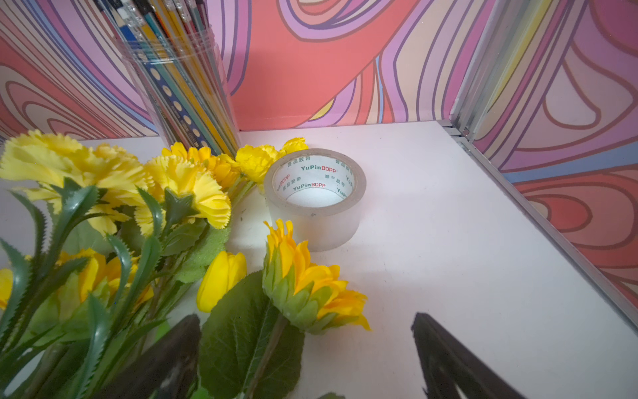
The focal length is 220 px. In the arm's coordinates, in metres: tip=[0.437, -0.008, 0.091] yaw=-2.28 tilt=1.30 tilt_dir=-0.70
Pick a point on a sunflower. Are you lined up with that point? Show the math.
Sunflower: at (303, 272)
Where the gripper would land if it went straight down: (310, 376)
Offset right in the image ~ -0.004 m
Offset up in the image ~ 0.032 m
Image right, in the arm's axes = (cos(yaw), sin(yaw)) = (cos(-2.28), sin(-2.28)) = (-0.651, -0.759)
Image up, in the arm's axes = (-sin(yaw), cos(yaw)) = (0.759, -0.651)
Move = offset right * image right + offset up * image up = -0.004 * (-0.651, -0.759) + 0.032 * (0.759, -0.651) = (0.027, -0.018) m
New position = tip + move = (0.437, -0.008) + (0.027, -0.018) = (0.464, -0.026) m
Distance to move = sqrt(0.027**2 + (-0.018)**2) = 0.032 m
Lined up (within 0.02 m)? 0.032 >= 0.02, so no
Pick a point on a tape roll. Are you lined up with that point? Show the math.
Tape roll: at (313, 197)
Where the gripper would land if it went straight down: (310, 376)
Offset right in the image ~ 0.002 m
Offset up in the image ~ 0.159 m
Image right, in the arm's axes = (cos(yaw), sin(yaw)) = (cos(-2.28), sin(-2.28)) = (-0.651, -0.759)
Image up, in the arm's axes = (-sin(yaw), cos(yaw)) = (0.759, -0.651)
Move = offset right * image right + offset up * image up = 0.002 * (-0.651, -0.759) + 0.159 * (0.759, -0.651) = (0.119, -0.105) m
New position = tip + move = (0.437, -0.008) + (0.119, -0.105) = (0.556, -0.113) m
Distance to move = sqrt(0.119**2 + (-0.105)**2) = 0.159 m
Lined up (within 0.02 m)? 0.159 >= 0.02, so no
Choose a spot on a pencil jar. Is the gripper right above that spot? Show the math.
Pencil jar: at (183, 85)
Where the gripper would land if it went straight down: (310, 376)
Offset right in the image ~ -0.116 m
Offset up in the image ~ 0.177 m
Image right, in the arm's axes = (cos(yaw), sin(yaw)) = (cos(-2.28), sin(-2.28)) = (-0.651, -0.759)
Image up, in the arm's axes = (-sin(yaw), cos(yaw)) = (0.759, -0.651)
Move = offset right * image right + offset up * image up = -0.116 * (-0.651, -0.759) + 0.177 * (0.759, -0.651) = (0.210, -0.027) m
New position = tip + move = (0.437, -0.008) + (0.210, -0.027) = (0.647, -0.035) m
Distance to move = sqrt(0.210**2 + (-0.027)**2) = 0.212 m
Lined up (within 0.02 m)? 0.212 >= 0.02, so no
